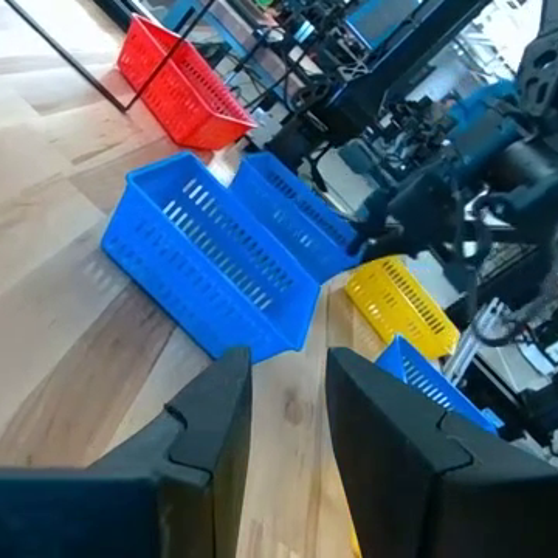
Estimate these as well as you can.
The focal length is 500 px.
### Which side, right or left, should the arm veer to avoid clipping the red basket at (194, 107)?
right

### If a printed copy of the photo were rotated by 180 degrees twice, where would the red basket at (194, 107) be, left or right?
left

